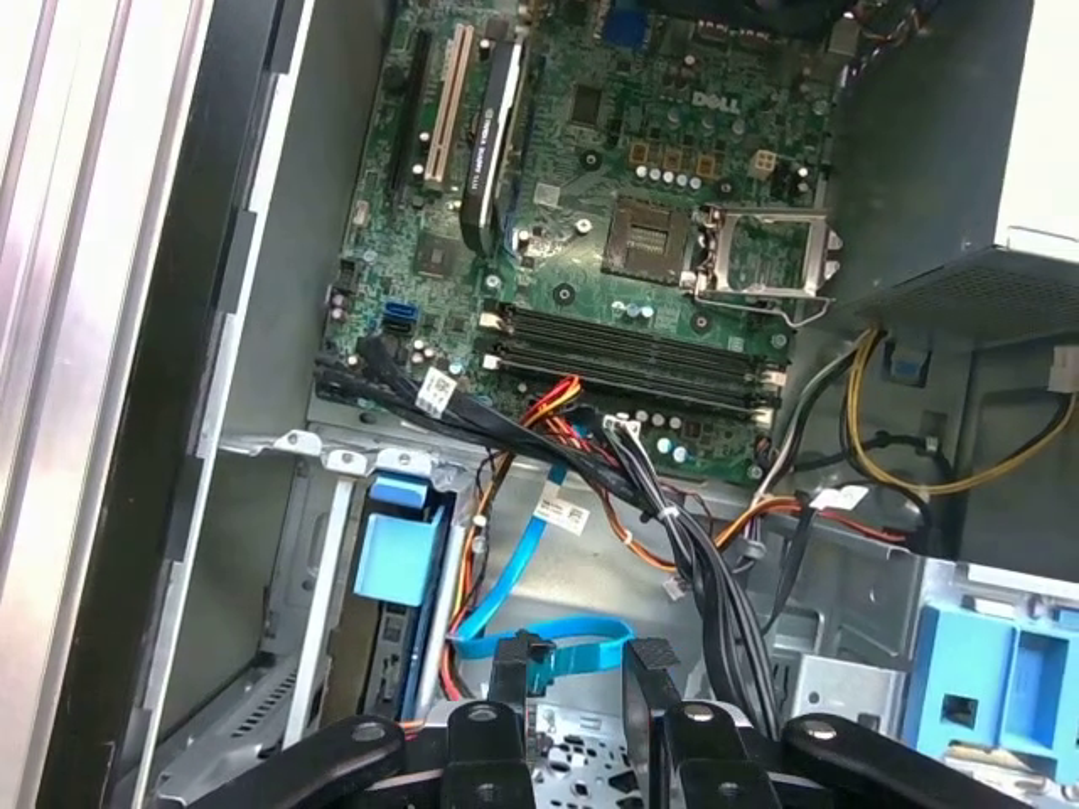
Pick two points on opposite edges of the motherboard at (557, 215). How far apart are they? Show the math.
True span: about 24.9 cm
Endpoints: (360, 170), (824, 276)
Apparent span = sqrt((824 - 360)^2 + (276 - 170)^2) = 476 px
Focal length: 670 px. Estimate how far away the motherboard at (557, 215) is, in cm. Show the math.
Distance from the camera = focal length * true span / apparent span = 670 * 24.9 / 476 = 35.0 cm
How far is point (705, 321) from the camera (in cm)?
35.9
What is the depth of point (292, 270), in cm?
29.1
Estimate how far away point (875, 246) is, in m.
0.304
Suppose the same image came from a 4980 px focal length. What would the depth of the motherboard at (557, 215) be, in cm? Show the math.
Distance from the camera = focal length * true span / apparent span = 4980 * 24.9 / 476 = 260.5 cm
